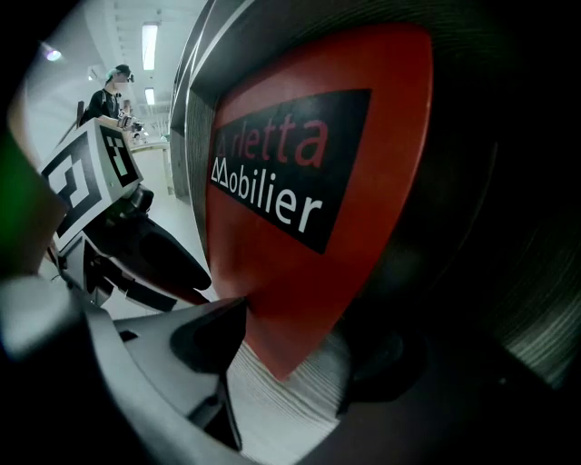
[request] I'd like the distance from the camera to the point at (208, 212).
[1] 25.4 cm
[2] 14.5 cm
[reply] [2] 14.5 cm
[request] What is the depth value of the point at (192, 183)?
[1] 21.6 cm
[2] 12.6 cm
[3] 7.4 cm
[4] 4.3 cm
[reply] [2] 12.6 cm
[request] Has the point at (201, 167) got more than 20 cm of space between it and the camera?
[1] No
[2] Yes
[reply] [1] No
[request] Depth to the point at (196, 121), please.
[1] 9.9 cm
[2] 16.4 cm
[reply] [1] 9.9 cm
